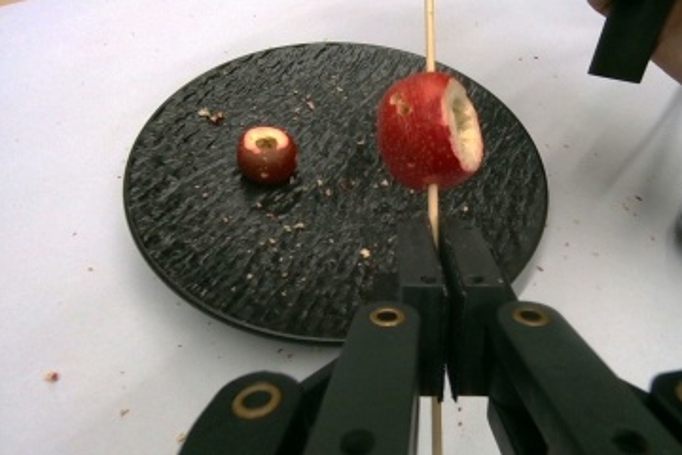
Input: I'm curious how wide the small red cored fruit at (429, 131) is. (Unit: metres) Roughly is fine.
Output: 0.02 metres
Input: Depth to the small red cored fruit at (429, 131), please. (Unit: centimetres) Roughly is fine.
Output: 8 centimetres
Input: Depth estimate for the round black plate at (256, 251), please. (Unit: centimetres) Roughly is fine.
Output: 18 centimetres
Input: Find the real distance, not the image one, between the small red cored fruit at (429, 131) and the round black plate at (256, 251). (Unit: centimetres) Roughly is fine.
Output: 12 centimetres
